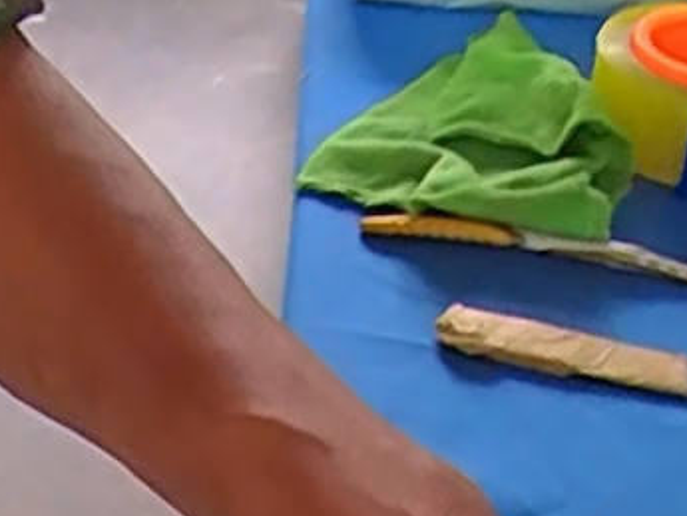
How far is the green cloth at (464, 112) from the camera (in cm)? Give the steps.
Opposite edges: (314, 148), (627, 193)
Actual size: about 15.0 cm
Size in the image = sqrt((627 - 314)^2 + (193 - 148)^2) = 316 px
Focal length: about 1240 px
Depth = focal length * actual size / size in the image = 1240 * 15.0 / 316 = 58.9 cm
